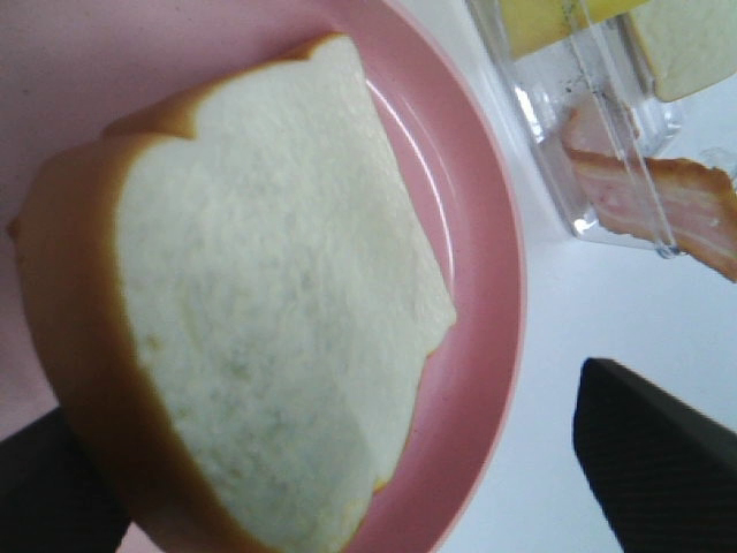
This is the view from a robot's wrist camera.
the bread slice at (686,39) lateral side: right
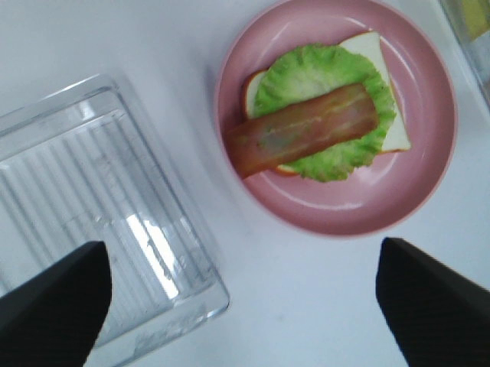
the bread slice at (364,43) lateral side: right
